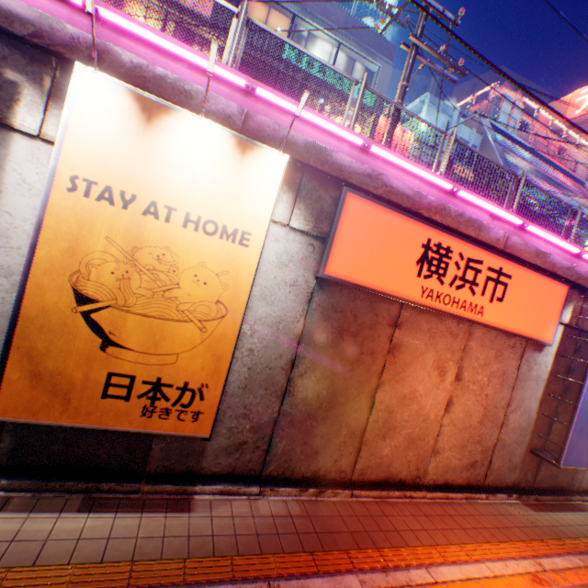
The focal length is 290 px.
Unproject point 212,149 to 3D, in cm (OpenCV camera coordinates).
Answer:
(-110, -197, 399)

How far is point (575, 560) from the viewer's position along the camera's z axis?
6062mm

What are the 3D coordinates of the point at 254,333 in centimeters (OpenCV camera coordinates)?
(-69, 69, 518)

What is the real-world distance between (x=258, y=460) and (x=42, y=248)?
477cm

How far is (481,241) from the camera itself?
6344 mm

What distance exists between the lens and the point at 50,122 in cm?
391

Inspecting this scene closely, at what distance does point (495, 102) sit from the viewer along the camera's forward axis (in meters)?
27.4

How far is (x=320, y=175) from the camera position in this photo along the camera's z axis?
5.18m

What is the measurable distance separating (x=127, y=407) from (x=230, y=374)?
1.61 metres

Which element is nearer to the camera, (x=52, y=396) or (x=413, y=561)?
(x=52, y=396)

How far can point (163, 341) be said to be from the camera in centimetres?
408

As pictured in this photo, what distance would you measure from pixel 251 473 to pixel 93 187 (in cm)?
527

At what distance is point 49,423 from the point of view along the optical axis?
376 cm

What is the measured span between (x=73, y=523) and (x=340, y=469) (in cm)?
451

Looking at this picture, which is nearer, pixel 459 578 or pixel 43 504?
pixel 43 504

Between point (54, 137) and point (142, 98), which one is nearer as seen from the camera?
point (142, 98)

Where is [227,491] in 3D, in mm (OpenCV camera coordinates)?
(-1178, 3485, 5199)

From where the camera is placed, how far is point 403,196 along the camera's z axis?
558cm

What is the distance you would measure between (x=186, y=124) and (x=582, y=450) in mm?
11537

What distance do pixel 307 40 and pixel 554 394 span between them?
19522mm

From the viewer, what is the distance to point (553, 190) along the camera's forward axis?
25156 millimetres

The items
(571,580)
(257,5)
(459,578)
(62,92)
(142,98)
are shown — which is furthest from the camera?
(257,5)

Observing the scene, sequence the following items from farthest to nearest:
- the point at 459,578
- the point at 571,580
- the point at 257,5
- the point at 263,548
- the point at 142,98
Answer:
the point at 257,5 → the point at 571,580 → the point at 459,578 → the point at 263,548 → the point at 142,98
